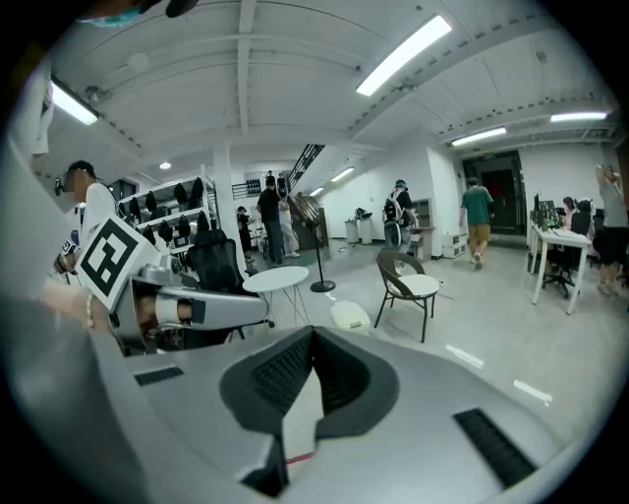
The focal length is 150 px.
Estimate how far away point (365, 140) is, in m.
2.771
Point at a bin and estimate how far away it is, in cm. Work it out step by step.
Location: (351, 316)
Edge pixels: (330, 311), (370, 321)
Size in pixels = sqrt((370 - 330)**2 + (321 - 311)**2) = 41 px
Actual size ~ 26.0 cm
Depth = focal length * actual size / size in pixels = 150 * 26.0 / 41 = 95.1 cm
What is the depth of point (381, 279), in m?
2.305
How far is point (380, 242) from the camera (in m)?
3.967
